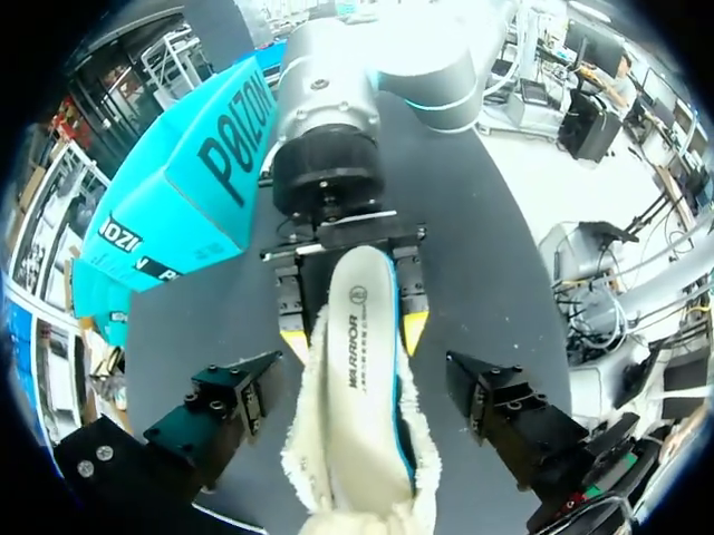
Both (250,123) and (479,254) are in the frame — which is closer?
(479,254)

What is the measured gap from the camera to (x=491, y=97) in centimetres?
133.4

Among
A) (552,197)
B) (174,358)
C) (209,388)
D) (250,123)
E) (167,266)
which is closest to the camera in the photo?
(209,388)

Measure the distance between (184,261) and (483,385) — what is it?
0.336 metres

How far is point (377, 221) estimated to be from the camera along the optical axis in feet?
0.575

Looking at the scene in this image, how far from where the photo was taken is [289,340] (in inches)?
6.84

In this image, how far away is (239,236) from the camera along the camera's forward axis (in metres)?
0.254

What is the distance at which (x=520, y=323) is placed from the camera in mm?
192

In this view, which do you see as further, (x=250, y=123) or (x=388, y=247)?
(x=250, y=123)

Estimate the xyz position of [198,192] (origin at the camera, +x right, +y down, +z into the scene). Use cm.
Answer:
(-16.5, -8.1, 18.2)

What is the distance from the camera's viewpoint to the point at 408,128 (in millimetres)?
317

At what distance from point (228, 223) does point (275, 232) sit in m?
0.060

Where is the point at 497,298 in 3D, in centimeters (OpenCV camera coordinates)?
(13.2, 2.4, 20.6)

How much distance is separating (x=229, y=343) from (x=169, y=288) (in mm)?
160

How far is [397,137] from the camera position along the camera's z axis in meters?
0.310

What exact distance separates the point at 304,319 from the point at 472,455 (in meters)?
0.199

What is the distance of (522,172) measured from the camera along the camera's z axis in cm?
114.5

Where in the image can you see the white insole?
(364, 336)
